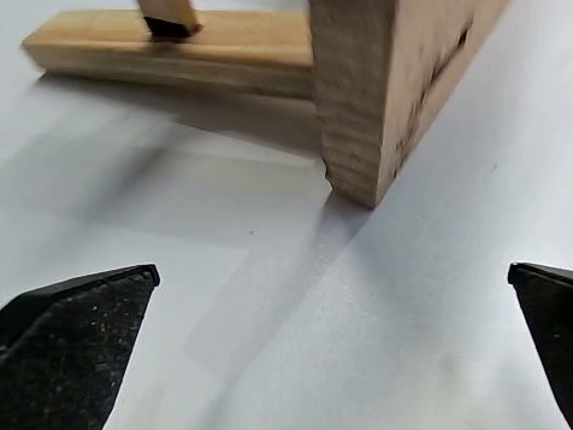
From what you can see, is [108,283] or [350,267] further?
[350,267]

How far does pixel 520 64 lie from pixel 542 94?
0.083 feet

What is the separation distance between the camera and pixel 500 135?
0.540 feet

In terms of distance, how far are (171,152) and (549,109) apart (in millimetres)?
187

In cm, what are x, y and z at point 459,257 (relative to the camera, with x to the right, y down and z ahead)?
(6.6, 1.6, 13.3)

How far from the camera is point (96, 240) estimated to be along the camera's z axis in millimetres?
175

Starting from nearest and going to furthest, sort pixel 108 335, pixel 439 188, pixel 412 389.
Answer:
pixel 108 335 → pixel 412 389 → pixel 439 188

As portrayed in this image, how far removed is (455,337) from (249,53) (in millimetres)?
156

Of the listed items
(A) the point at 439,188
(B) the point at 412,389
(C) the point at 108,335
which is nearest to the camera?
(C) the point at 108,335

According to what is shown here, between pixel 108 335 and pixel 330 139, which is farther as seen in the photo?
pixel 330 139

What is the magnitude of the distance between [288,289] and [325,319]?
0.064ft

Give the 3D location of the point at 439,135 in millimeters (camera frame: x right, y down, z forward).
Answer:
(73, -38, 171)

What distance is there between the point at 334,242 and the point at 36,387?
107 millimetres

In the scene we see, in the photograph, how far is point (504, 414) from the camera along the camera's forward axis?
0.326 ft

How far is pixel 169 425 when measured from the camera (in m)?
0.121

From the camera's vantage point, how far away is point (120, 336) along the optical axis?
85 millimetres

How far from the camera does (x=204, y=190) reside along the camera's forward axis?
17.9 cm

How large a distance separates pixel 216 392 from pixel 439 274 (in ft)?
0.299

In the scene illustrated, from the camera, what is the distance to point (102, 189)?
193 millimetres

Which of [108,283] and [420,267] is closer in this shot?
[108,283]

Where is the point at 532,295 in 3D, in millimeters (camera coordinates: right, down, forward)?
(59, 19, 81)

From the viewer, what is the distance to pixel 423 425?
0.103 m

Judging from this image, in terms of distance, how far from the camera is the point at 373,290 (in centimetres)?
13.2
